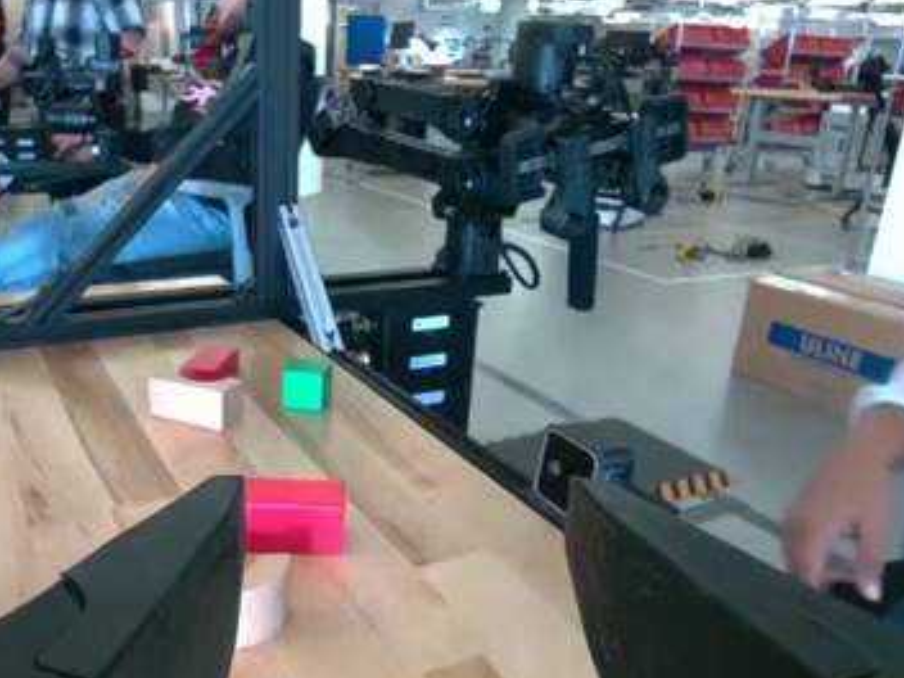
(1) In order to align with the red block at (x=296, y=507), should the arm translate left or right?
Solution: left
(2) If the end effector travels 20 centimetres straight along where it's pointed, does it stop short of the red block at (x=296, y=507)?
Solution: yes
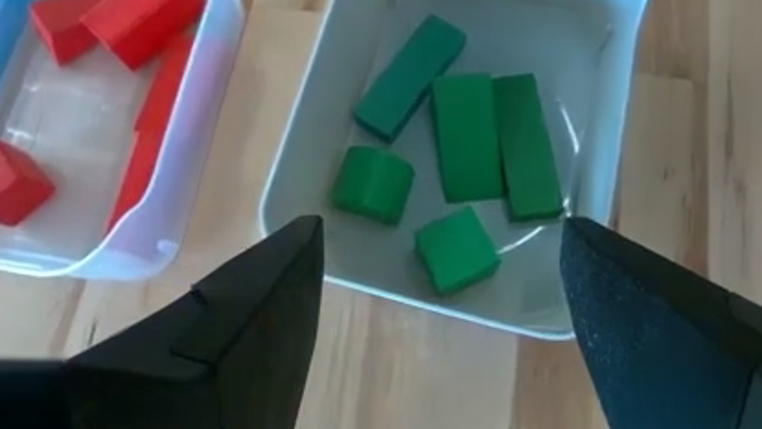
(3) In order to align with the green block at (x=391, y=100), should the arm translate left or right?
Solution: left
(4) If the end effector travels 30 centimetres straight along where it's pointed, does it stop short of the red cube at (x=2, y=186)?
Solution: no
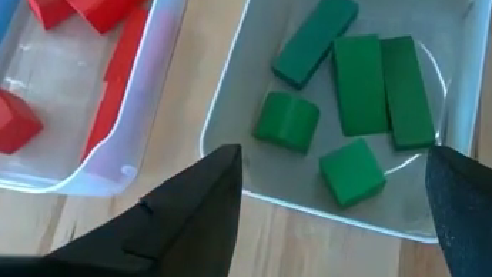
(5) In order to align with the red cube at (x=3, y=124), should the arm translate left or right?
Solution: left
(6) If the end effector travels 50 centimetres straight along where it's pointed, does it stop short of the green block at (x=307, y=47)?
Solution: no
